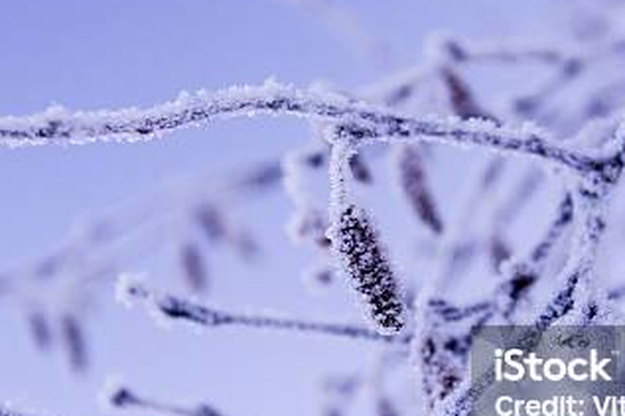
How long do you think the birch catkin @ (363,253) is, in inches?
1.2 in

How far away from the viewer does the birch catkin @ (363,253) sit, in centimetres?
26.3 cm

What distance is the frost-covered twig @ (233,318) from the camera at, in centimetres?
33.4 cm

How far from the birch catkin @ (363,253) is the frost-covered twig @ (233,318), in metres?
0.077 m

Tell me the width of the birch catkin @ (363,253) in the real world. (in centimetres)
0.7 cm

